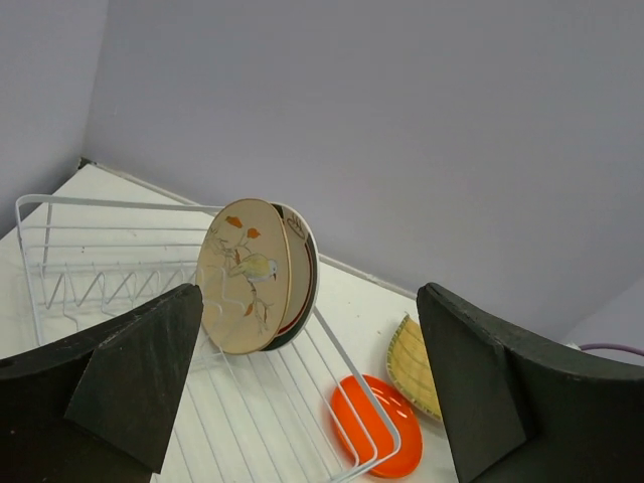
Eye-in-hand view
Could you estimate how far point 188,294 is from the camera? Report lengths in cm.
That's 14 centimetres.
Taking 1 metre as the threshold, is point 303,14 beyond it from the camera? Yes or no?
no
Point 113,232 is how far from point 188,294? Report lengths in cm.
About 54 centimetres.
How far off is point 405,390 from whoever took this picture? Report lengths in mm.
608 millimetres from the camera.
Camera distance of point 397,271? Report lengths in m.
The camera is 0.88 metres from point 397,271.
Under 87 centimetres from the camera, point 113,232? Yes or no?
yes
